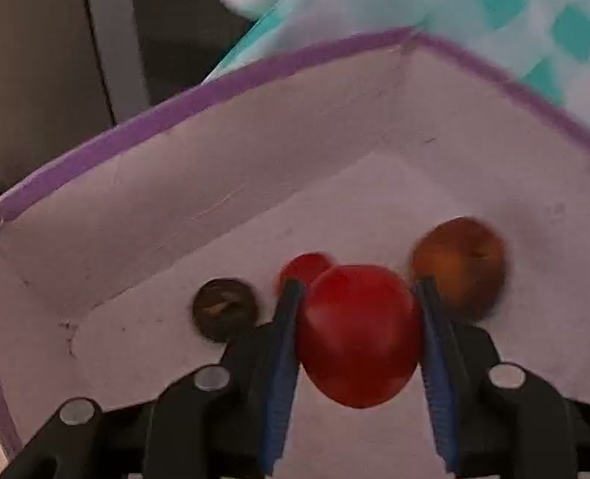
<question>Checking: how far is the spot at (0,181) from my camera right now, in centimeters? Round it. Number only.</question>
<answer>85</answer>
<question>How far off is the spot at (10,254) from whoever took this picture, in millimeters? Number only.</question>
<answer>195</answer>
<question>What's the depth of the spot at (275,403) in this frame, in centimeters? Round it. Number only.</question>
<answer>9</answer>
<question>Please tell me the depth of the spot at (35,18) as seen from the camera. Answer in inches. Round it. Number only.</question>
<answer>19</answer>
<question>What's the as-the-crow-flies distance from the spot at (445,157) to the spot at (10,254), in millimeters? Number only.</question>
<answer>296</answer>
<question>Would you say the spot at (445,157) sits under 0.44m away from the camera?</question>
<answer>Yes</answer>
